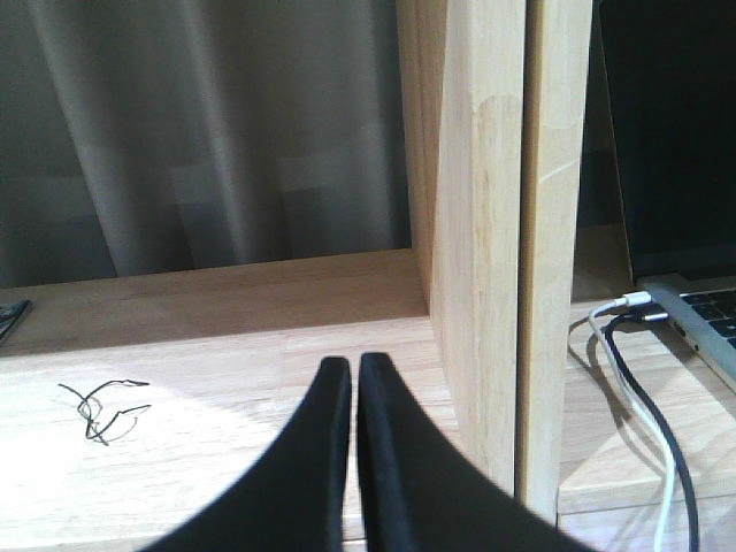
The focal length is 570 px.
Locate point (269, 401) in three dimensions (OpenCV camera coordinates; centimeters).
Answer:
(-5.5, 9.7, 37.0)

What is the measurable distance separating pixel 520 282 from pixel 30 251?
58.8 cm

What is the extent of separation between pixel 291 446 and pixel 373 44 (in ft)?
1.76

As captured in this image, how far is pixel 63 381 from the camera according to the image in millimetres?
416

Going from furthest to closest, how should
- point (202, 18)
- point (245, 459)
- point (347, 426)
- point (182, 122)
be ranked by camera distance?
point (182, 122), point (202, 18), point (245, 459), point (347, 426)

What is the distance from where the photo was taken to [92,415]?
1.233 ft

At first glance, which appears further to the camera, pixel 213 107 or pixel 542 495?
pixel 213 107

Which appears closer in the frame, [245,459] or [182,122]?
[245,459]

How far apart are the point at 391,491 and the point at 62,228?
0.65 meters

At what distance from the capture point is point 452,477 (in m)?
0.07

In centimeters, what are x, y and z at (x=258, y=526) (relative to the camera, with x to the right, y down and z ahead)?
(-1.0, 3.0, 6.2)

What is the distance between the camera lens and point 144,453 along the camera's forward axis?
0.34 m

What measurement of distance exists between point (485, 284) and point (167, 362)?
278 millimetres

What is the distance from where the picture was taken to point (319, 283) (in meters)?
0.52

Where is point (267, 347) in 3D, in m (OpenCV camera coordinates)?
(-0.066, 0.072, 0.429)

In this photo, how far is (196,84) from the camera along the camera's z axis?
0.57m

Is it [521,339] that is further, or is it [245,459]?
[245,459]

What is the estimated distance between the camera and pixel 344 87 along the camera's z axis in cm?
58.2

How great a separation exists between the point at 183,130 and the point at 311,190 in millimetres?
145

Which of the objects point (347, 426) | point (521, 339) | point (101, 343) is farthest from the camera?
point (101, 343)

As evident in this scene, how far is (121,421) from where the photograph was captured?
366 mm

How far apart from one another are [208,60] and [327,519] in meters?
0.56

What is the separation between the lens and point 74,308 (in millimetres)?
521
